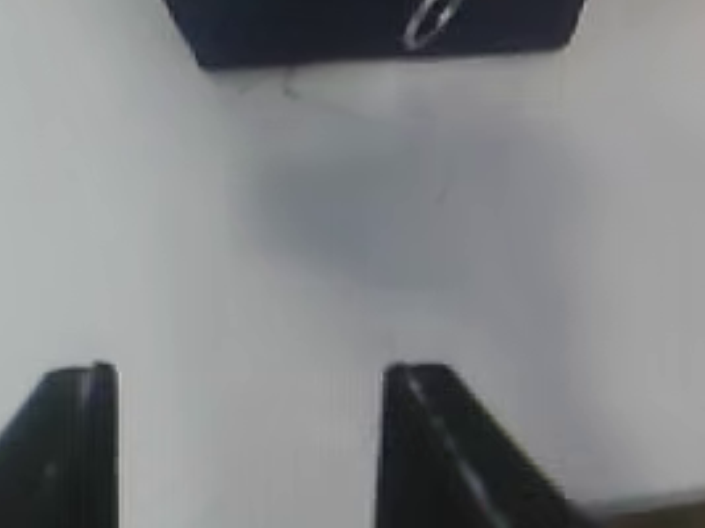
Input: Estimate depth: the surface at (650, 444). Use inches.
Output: 16.1 inches
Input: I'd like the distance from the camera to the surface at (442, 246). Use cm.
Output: 42.0 centimeters
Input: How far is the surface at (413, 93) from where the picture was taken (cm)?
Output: 44.3 centimeters
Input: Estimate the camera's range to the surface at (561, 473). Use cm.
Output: 39.7 centimeters
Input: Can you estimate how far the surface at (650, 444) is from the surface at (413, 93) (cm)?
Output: 13.4 centimeters
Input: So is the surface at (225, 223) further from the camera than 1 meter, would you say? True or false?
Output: false
